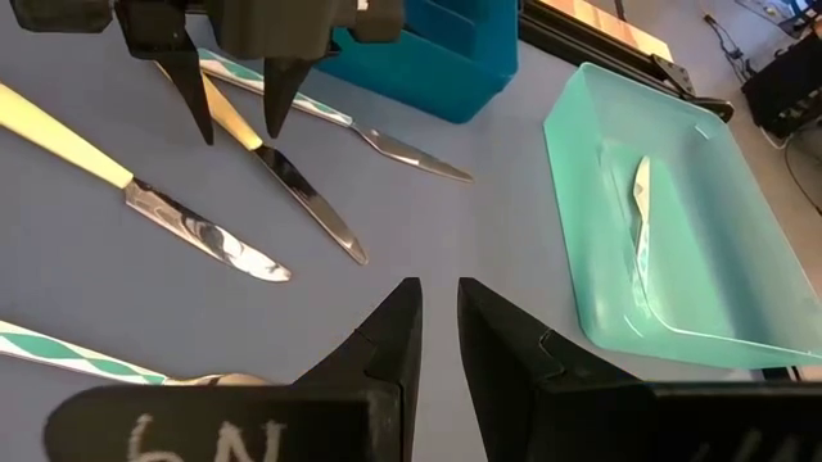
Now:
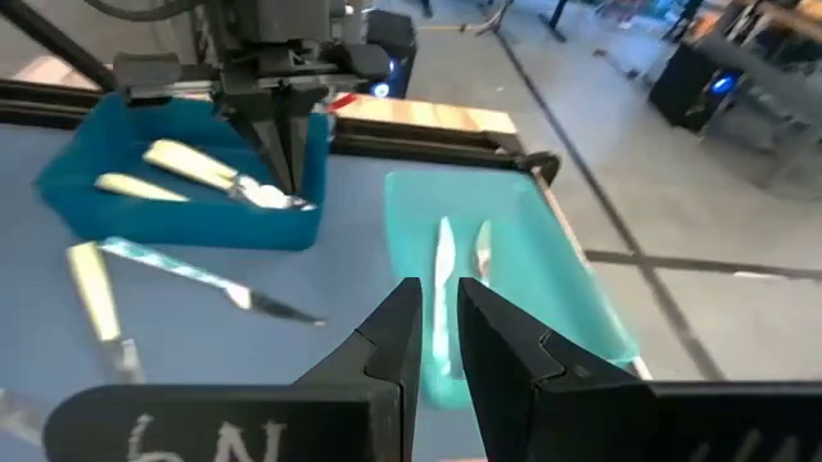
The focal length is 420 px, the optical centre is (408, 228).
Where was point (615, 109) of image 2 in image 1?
[704, 88]
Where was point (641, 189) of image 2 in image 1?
hidden
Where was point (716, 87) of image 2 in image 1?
out of view
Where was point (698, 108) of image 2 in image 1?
[793, 113]
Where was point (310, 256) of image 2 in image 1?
[467, 132]
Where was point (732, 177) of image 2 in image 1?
[796, 197]
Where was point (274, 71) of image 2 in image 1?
out of view
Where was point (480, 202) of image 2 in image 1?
[654, 133]
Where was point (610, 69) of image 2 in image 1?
[716, 41]
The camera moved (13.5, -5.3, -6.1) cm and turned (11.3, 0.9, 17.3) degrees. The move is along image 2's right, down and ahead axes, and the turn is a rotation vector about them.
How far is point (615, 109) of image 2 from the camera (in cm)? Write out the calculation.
In image 1: (704, 88)
Lens distortion: small
With the camera's turn undone = (704, 88) rotated by (-11.3, -0.9, -17.3) degrees = (638, 102)
Disparity in x = 638 - 615 = 23 px
Pixels from centre = 638 - 408 = 230 px
Depth = (focal length × move right - pixels from centre × move ahead) / disparity = (420 × 13.5 - 230 × (-6.1)) / 23 = (5670 - (-1403)) / 23 = 7073 / 23 = 307.5 cm
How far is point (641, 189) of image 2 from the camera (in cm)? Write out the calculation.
In image 1: hidden, so can't triangulate
Depth ≈ 234.2 cm
